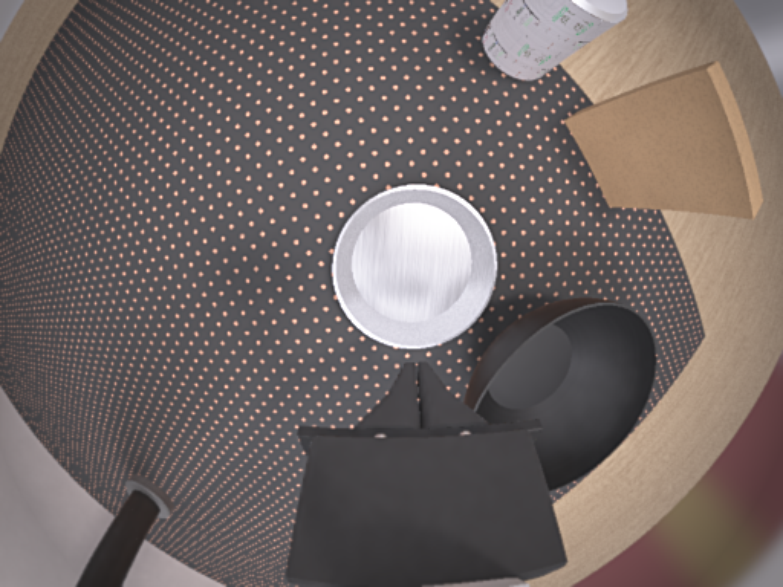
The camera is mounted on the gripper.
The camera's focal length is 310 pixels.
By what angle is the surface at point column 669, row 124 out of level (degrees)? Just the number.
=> 90
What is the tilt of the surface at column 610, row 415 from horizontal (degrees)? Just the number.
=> 72
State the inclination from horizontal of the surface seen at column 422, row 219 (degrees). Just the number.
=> 0
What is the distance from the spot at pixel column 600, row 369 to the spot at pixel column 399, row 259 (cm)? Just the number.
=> 22.6
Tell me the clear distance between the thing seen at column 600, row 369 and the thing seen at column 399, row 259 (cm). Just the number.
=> 2.1
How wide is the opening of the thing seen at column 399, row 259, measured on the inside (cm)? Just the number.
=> 11.7
